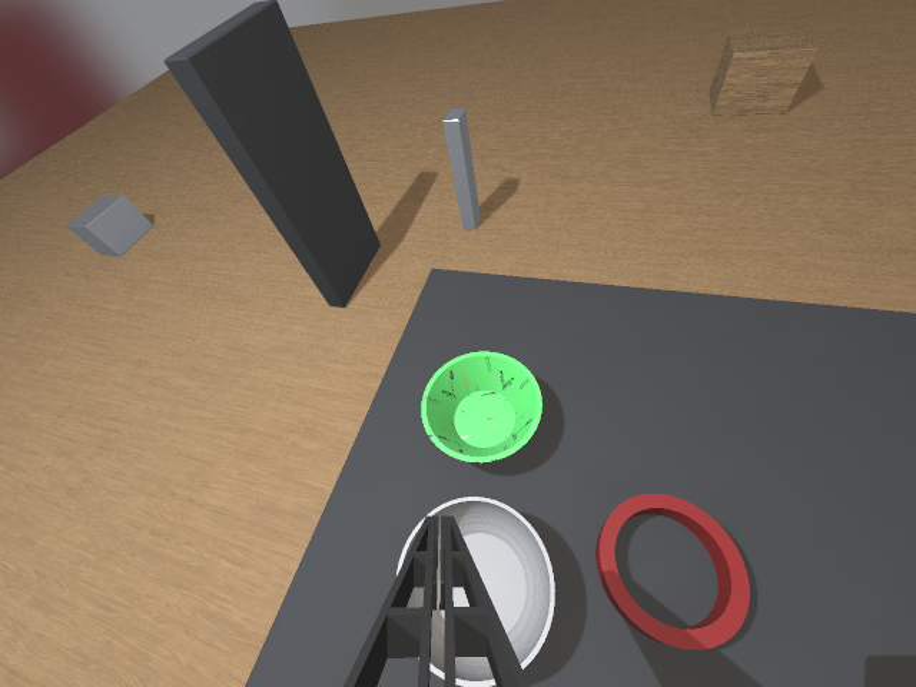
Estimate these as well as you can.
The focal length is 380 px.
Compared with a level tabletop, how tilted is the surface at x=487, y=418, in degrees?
0°
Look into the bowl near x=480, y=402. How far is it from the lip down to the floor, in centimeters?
3.6 centimetres
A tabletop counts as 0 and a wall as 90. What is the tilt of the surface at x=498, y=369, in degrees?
60°
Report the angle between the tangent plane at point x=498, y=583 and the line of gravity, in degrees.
90°
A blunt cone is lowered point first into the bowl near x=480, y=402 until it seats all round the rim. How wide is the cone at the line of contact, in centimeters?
10.4 centimetres
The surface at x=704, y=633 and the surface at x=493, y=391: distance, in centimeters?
24.1 centimetres
